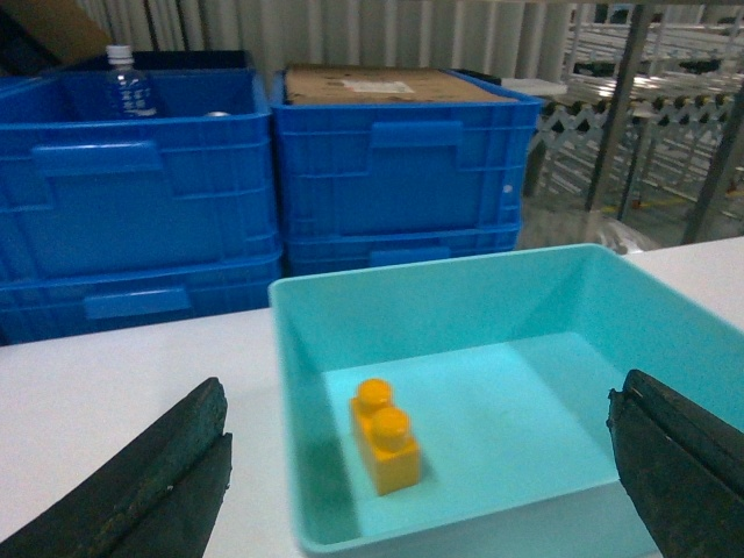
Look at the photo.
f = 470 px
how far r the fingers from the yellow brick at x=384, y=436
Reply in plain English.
Around 216 mm to the yellow brick at x=384, y=436.
